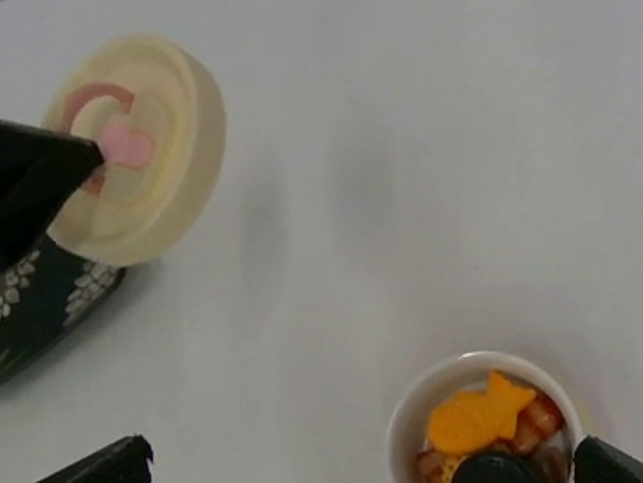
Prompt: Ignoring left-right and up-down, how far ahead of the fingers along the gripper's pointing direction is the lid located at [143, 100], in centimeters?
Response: 23.4 cm

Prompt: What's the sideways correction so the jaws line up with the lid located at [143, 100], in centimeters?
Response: left 10.8 cm

